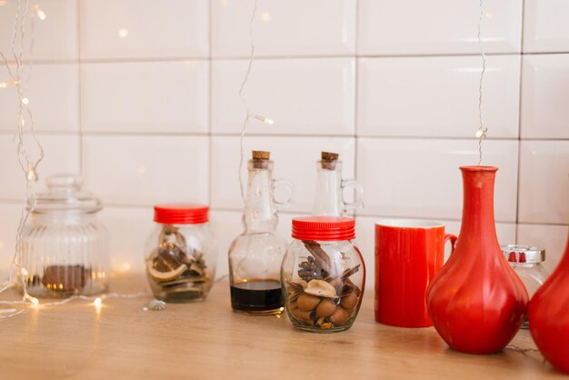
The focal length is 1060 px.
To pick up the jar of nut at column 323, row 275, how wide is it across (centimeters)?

Somewhere near 8.4 centimeters.

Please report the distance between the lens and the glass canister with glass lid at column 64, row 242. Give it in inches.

Estimated at 48.7 inches.

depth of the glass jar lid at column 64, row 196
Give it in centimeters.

It's 124.5 centimeters away.

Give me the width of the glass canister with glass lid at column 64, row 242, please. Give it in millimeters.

That'd be about 100 millimeters.

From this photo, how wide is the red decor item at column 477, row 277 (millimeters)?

Around 83 millimeters across.

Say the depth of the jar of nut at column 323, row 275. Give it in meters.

Looks like 1.054 meters.

